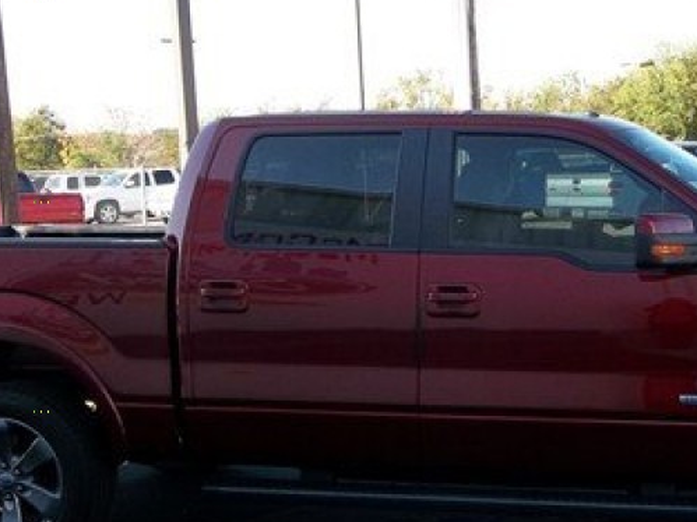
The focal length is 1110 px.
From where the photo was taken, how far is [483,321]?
4222 mm

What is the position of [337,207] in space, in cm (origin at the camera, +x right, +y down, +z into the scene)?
(-4, -22, 452)

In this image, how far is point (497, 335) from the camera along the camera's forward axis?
4209mm

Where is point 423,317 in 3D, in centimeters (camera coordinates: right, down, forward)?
(29, 22, 429)

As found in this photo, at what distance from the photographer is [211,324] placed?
454cm

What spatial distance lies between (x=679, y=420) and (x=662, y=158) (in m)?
1.04

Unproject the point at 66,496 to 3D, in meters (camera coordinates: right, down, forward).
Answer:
(-1.14, 0.96, 4.72)

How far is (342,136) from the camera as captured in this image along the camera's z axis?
4590 mm

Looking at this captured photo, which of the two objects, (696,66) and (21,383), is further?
(696,66)

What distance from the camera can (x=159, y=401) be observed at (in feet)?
15.2

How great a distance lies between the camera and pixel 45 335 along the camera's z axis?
15.4 ft

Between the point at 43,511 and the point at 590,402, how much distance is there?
7.55 feet

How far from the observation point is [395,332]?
433 cm

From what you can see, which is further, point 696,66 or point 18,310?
point 696,66

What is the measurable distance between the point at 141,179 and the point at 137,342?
30.3 metres

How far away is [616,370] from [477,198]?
0.87 meters

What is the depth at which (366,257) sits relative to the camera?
14.4 ft

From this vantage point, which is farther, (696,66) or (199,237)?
(696,66)

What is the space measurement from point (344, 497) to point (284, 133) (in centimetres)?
151

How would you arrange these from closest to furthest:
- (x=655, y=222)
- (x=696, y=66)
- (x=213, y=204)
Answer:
(x=655, y=222) → (x=213, y=204) → (x=696, y=66)

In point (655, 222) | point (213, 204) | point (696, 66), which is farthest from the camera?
point (696, 66)

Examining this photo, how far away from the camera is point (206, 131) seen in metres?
4.81

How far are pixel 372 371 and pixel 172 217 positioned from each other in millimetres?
1065
